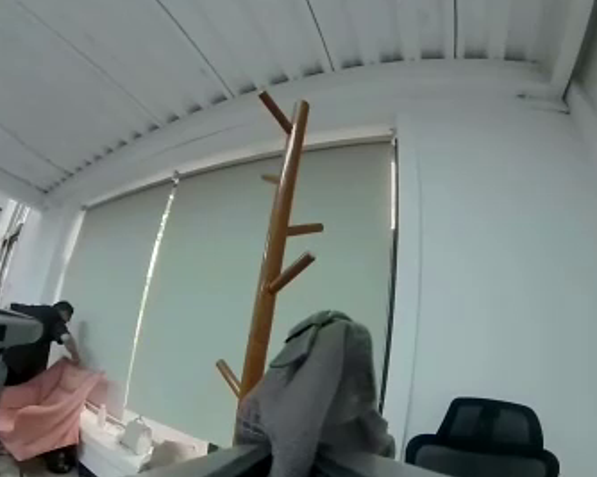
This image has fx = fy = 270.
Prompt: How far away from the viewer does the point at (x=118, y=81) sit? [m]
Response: Its depth is about 1.988 m.

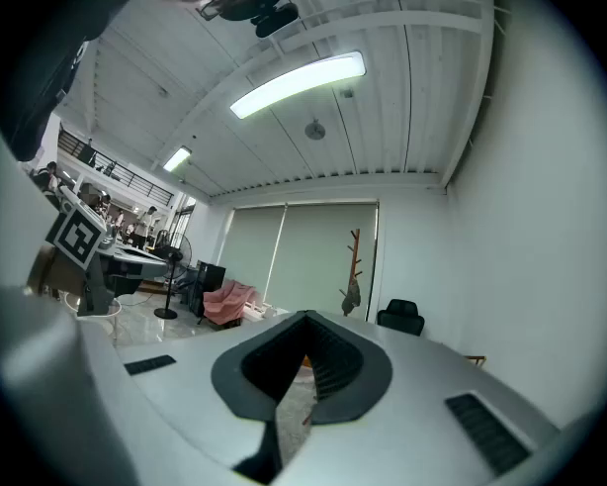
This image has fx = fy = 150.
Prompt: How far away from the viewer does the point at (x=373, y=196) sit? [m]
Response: Its depth is about 2.376 m.

